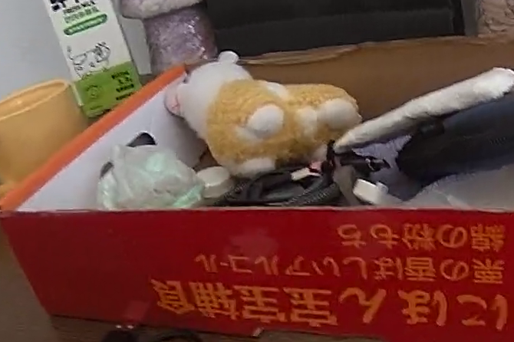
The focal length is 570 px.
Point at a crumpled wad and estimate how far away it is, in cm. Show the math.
Pixel: (150, 177)
Endpoints: (101, 177), (197, 177)
Apparent span = 197 − 101 = 96 px
Actual span ≈ 5.4 cm
Distance = focal length × actual span ÷ apparent span = 570 × 5.4 ÷ 96 = 32.1 cm
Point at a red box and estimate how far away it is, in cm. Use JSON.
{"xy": [373, 296], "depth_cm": 21.1}
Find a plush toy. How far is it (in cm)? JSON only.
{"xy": [267, 108], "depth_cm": 33.4}
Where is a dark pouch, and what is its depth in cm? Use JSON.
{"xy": [488, 143], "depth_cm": 21.4}
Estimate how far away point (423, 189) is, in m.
0.261
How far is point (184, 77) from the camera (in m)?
0.432
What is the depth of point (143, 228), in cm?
23.6
